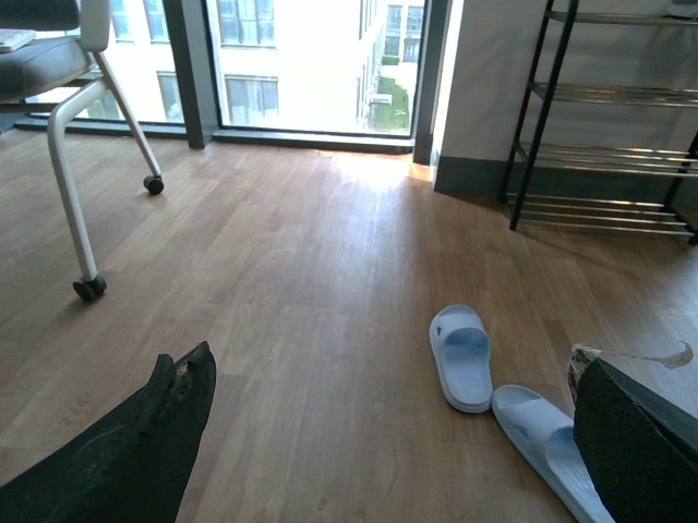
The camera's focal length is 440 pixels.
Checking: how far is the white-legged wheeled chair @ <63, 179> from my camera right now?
32.2 in
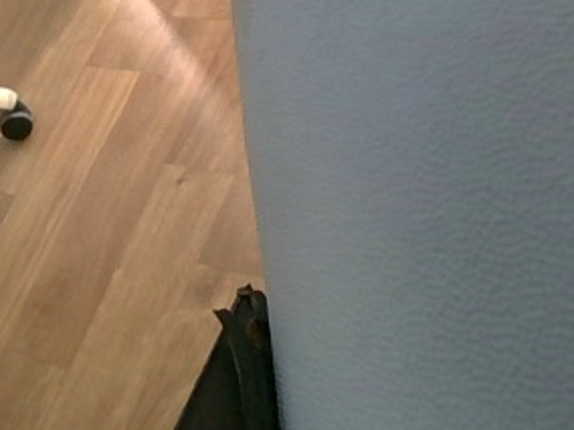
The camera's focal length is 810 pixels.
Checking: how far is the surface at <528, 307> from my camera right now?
2.7 in
